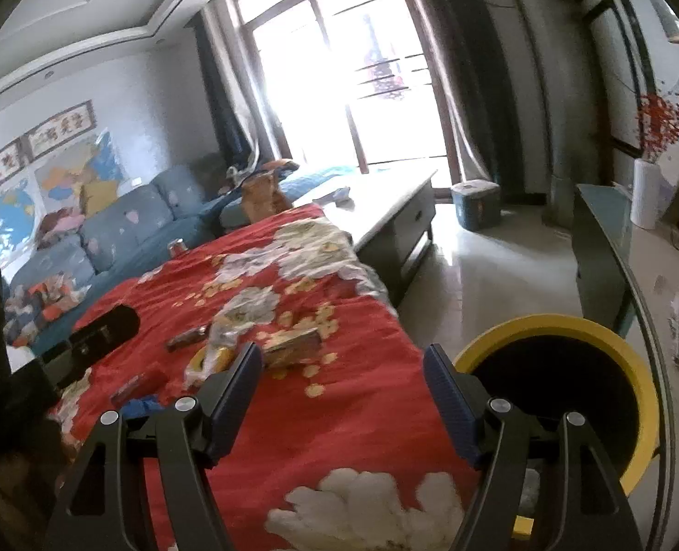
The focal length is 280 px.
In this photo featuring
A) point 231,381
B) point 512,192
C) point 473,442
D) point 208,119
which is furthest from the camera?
point 208,119

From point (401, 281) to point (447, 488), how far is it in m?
1.095

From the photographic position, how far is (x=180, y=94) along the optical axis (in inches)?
99.42

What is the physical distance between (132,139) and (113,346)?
11.020 ft

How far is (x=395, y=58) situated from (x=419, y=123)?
602mm

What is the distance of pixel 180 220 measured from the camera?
7.412 ft

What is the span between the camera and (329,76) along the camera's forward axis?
204.9cm

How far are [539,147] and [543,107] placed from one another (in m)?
0.355

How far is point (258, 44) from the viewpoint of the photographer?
2080 millimetres

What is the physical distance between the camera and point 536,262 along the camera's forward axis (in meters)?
1.165

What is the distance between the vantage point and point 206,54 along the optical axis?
1.996m

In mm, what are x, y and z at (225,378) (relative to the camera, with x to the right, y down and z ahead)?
(-41, 37, 92)

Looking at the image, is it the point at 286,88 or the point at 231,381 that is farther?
the point at 286,88

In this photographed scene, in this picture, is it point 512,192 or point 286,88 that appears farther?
point 286,88

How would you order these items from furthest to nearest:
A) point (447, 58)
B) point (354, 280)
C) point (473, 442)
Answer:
point (447, 58)
point (354, 280)
point (473, 442)

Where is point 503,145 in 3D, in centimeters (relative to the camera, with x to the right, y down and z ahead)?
(104.5, -83.7, 145.2)

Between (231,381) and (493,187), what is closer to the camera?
(231,381)

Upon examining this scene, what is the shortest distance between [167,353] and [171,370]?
4.0 cm

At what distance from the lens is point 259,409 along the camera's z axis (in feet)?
0.773

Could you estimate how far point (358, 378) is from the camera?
0.240 meters

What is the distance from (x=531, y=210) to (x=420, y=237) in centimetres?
99.3

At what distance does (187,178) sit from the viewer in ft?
8.464

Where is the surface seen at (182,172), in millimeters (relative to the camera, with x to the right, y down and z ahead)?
(-1686, -1104, 2566)
